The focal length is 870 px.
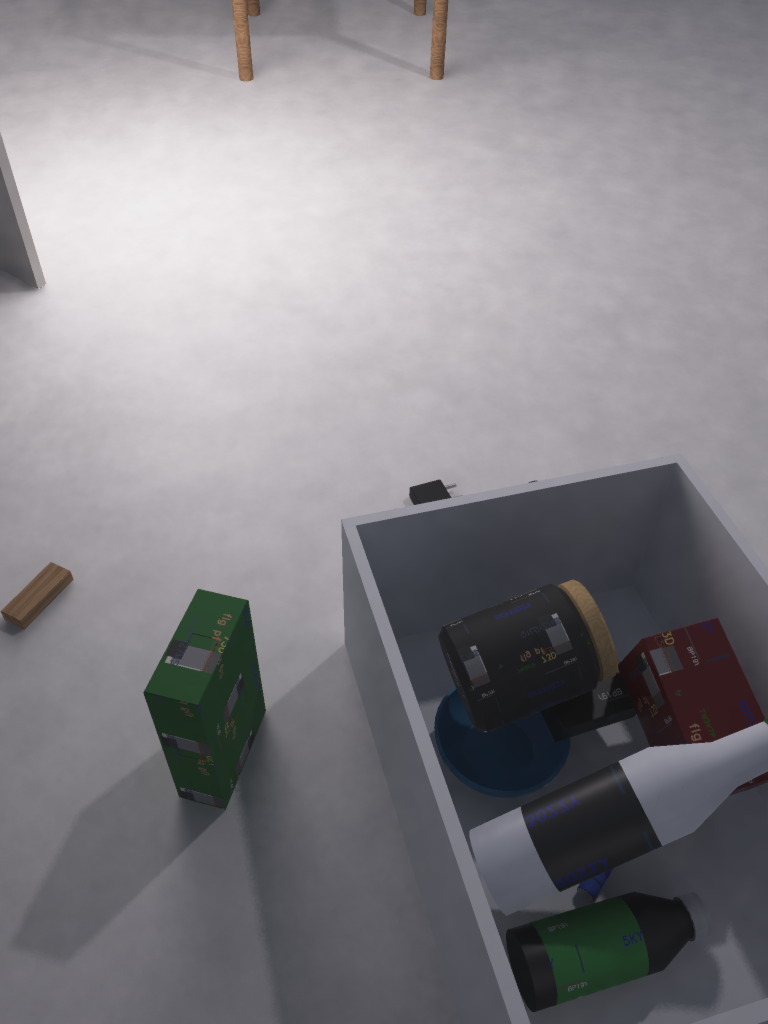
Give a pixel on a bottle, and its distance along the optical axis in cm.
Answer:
(602, 945), 58.4 cm

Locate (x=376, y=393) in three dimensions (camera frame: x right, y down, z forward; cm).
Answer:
(-0.9, -14.5, 106.6)

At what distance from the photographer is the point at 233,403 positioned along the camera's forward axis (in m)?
1.048

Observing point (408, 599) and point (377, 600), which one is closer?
point (377, 600)

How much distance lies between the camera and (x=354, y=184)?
4.714 ft

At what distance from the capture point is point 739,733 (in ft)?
1.929

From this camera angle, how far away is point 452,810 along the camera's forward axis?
527mm

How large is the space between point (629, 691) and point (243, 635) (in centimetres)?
31.1

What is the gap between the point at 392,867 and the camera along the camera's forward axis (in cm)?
67.2

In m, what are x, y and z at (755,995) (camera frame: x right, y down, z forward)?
(0.260, 0.339, 0.612)

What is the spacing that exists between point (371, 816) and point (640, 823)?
224 mm

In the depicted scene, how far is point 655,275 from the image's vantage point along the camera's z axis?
126.0 cm

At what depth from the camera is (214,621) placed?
0.633 m

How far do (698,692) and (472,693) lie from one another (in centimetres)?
16.3

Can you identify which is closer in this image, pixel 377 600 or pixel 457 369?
pixel 377 600

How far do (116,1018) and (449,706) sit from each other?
1.086 feet

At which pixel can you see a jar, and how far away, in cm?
(528, 654), 63.8 cm

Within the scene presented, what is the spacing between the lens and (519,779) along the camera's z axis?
0.714m
